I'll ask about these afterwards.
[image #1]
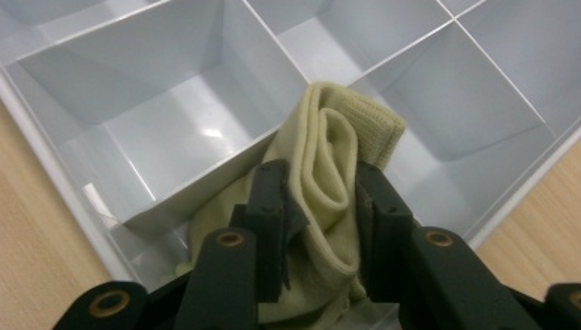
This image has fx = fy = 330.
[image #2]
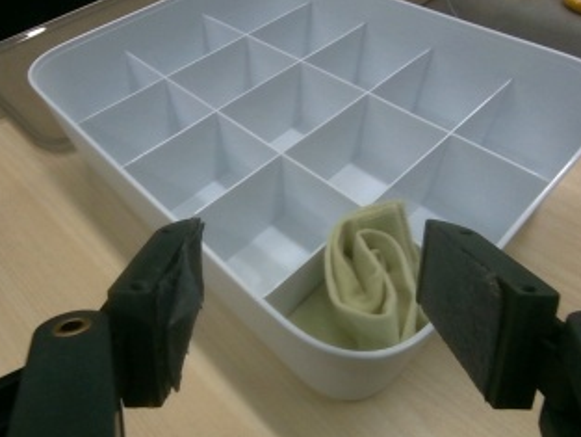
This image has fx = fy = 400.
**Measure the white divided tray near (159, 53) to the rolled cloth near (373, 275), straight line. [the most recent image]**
The 3D distance between the white divided tray near (159, 53) and the rolled cloth near (373, 275) comes to 27.3 centimetres.

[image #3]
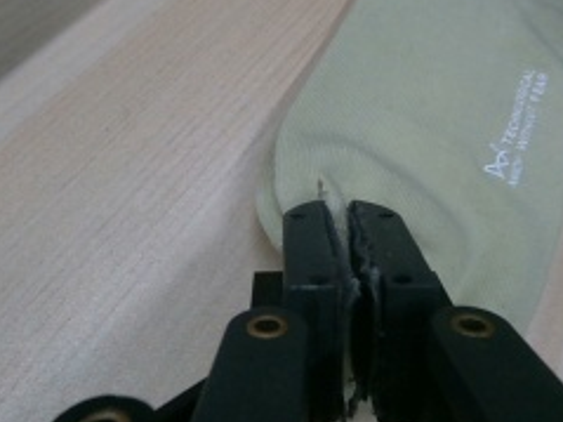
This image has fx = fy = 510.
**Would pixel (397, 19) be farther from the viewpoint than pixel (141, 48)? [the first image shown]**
yes

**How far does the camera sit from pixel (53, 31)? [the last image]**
The camera is separated from pixel (53, 31) by 14.3 centimetres.

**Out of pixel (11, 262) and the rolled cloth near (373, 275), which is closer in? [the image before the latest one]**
Between pixel (11, 262) and the rolled cloth near (373, 275), the lens is nearest to the rolled cloth near (373, 275).

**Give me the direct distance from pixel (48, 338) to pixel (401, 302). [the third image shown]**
From pixel (48, 338) to pixel (401, 302) it is 7.5 centimetres.

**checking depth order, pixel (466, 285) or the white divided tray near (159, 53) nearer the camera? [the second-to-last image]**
Of pixel (466, 285) and the white divided tray near (159, 53), the camera is closer to pixel (466, 285).

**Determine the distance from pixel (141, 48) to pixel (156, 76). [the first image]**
The straight-line distance between pixel (141, 48) and pixel (156, 76) is 2.1 centimetres.

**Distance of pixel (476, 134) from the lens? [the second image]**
The depth of pixel (476, 134) is 27.6 centimetres.

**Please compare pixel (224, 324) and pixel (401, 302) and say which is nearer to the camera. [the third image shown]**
Measured from the camera, the closer of pixel (224, 324) and pixel (401, 302) is pixel (401, 302).

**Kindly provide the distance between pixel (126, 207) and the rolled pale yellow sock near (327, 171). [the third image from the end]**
The actual distance between pixel (126, 207) and the rolled pale yellow sock near (327, 171) is close to 10.2 centimetres.

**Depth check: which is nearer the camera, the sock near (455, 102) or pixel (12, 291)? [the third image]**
Of the sock near (455, 102) and pixel (12, 291), the shallower in depth is pixel (12, 291).

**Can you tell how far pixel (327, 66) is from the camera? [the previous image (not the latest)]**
The distance from the camera to pixel (327, 66) is 32.5 centimetres.

